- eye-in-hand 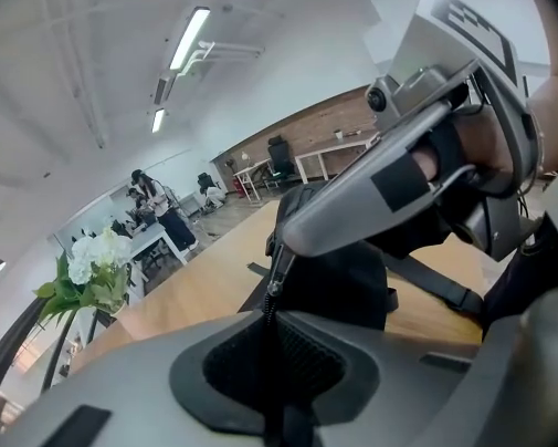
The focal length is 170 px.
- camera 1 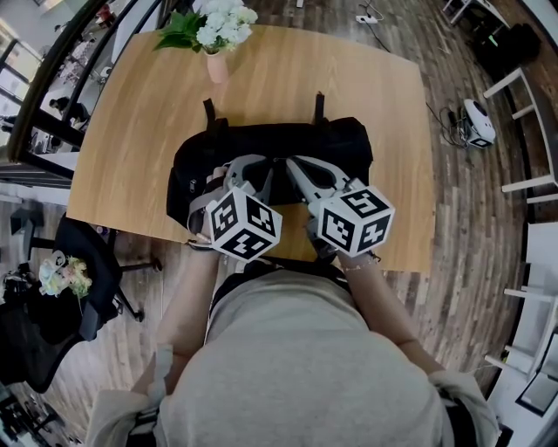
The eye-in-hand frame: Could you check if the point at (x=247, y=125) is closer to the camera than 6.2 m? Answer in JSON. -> {"result": true}
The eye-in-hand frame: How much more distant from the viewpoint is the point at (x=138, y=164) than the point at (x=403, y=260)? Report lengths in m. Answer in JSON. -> {"result_m": 3.61}
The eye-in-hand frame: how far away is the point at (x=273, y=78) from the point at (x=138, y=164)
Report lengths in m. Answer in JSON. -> {"result_m": 4.38}
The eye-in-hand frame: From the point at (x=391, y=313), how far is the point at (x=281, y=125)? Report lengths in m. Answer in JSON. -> {"result_m": 3.60}
